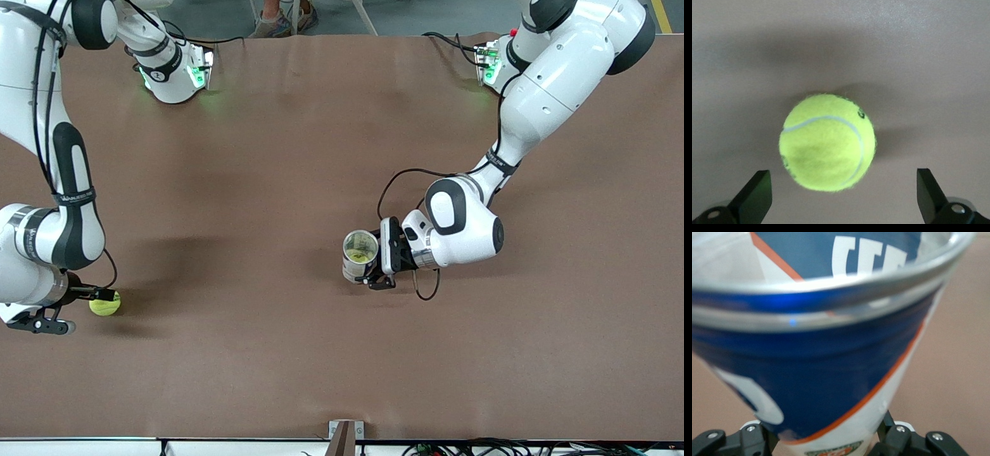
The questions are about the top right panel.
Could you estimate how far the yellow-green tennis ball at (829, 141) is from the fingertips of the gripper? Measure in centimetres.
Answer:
Distance is 2.8 centimetres.
